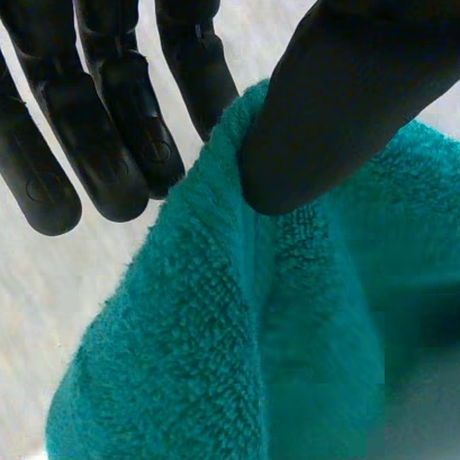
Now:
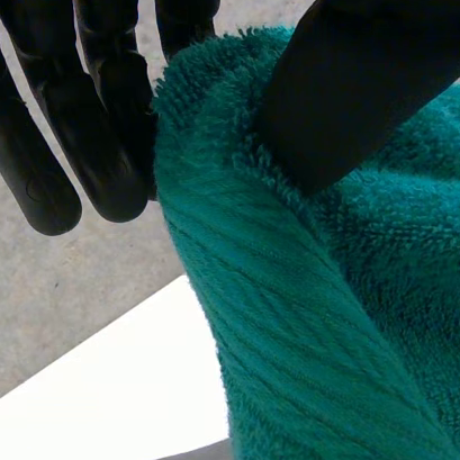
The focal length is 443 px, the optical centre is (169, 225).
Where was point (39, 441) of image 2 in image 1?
out of view
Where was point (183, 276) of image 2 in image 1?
hidden
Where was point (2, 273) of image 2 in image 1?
[29, 333]
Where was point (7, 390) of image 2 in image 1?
out of view
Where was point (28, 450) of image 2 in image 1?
out of view
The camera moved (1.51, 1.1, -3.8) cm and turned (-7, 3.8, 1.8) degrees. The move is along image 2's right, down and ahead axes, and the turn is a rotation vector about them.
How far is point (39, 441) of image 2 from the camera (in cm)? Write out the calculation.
In image 1: out of view, so can't triangulate
Estimated depth ≈ 48.8 cm
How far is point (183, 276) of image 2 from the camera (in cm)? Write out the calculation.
In image 1: hidden, so can't triangulate
Estimated depth ≈ 72.5 cm
